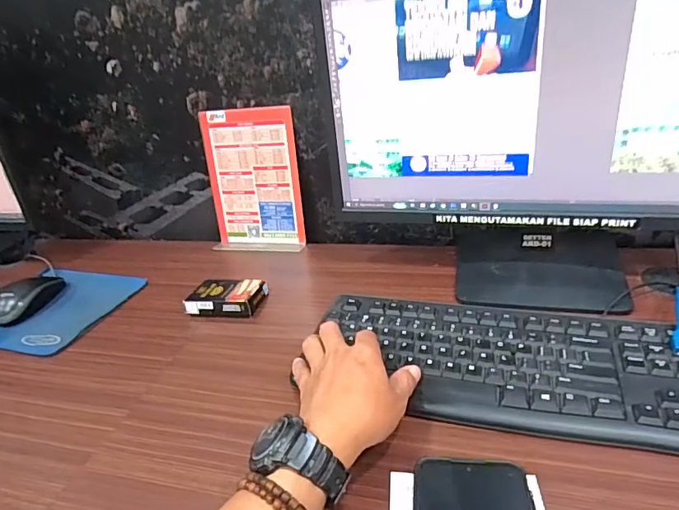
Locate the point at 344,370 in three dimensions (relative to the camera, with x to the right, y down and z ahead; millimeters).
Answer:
(4, 91, 370)

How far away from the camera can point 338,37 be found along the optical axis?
1.713 feet

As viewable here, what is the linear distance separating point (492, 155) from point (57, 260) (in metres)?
0.695

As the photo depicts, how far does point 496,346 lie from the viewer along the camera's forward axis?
17.96 inches

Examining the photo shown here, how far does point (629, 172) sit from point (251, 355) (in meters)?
0.450

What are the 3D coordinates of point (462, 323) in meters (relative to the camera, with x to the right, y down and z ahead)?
(0.129, 0.072, 0.490)

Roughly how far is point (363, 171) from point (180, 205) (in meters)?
0.390

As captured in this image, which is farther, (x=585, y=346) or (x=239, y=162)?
(x=239, y=162)

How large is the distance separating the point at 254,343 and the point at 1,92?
66.9cm

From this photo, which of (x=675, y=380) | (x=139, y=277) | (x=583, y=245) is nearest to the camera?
(x=675, y=380)

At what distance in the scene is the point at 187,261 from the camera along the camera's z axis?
748 mm

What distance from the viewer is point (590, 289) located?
0.539 metres

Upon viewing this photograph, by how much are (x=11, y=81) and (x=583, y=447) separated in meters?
0.967

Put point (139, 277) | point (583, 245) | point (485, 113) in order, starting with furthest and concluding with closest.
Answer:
point (139, 277) > point (583, 245) > point (485, 113)

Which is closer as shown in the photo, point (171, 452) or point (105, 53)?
point (171, 452)

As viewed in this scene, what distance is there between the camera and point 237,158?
73.2cm

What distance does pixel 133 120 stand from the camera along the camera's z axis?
765mm

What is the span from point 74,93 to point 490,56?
0.667 meters

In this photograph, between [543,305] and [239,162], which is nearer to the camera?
[543,305]

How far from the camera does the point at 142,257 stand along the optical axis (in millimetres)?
762

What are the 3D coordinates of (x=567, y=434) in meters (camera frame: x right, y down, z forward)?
(0.181, 0.143, 0.374)

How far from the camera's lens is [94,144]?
0.807 meters

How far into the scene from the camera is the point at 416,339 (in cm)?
47.7
